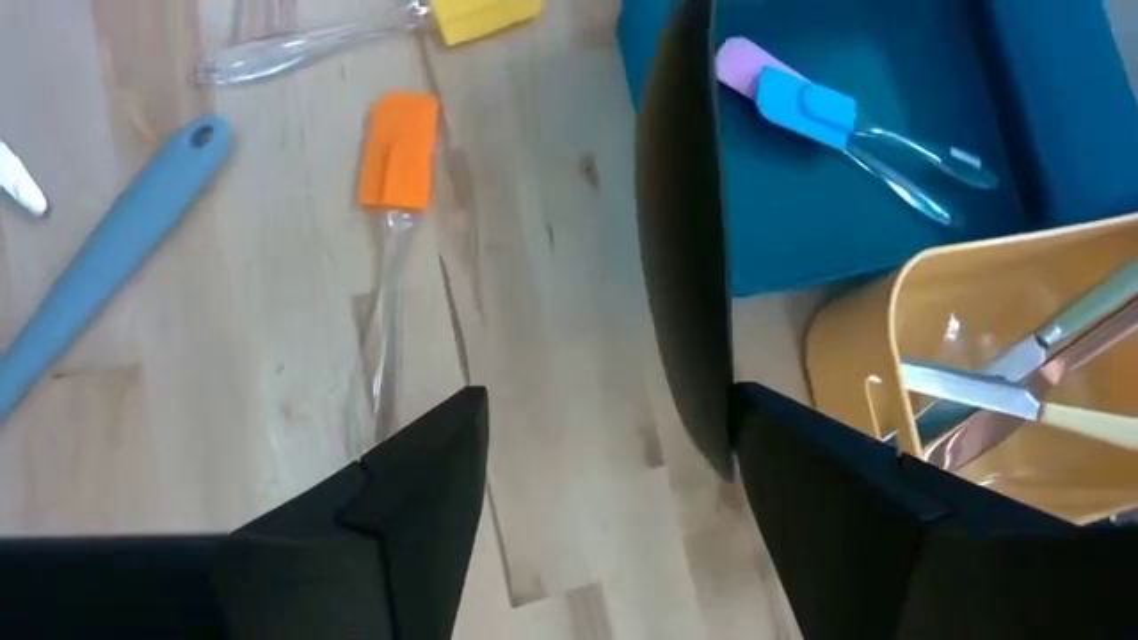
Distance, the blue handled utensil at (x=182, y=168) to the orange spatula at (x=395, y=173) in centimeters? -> Roughly 8.9 centimeters.
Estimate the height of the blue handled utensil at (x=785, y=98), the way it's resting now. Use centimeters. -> Its top is 2.2 centimeters up.
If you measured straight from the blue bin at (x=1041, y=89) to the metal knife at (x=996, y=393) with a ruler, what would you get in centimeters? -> Best guess: 19.1 centimeters.
